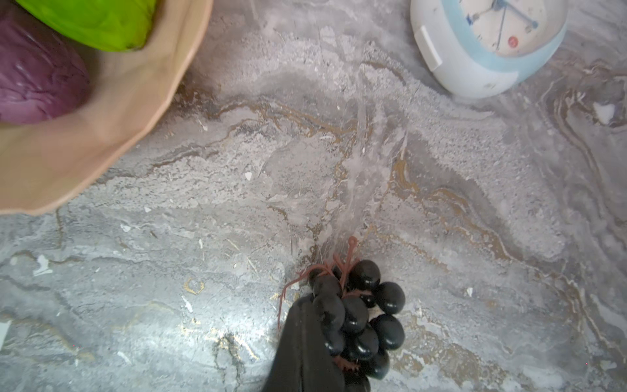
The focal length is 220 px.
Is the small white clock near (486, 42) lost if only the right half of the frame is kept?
no
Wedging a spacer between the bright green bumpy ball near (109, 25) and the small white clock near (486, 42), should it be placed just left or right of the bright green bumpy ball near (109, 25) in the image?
right
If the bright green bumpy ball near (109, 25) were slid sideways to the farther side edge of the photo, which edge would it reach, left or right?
right
